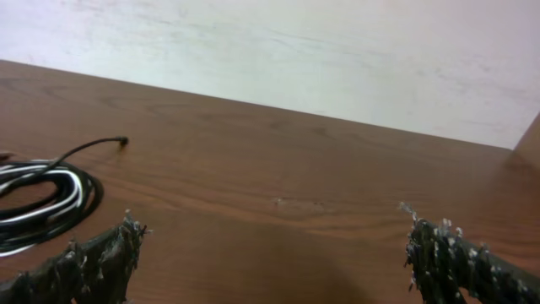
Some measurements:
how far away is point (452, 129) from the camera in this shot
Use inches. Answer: Looks like 24.3 inches.
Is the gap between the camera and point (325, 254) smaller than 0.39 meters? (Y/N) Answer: Y
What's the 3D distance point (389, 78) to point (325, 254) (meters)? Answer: Around 0.424 meters, point to point.
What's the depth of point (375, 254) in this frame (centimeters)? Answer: Maybe 31.0 centimeters.
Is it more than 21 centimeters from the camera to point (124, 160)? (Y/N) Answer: Y
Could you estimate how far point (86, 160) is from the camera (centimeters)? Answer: Roughly 36.8 centimeters from the viewpoint.
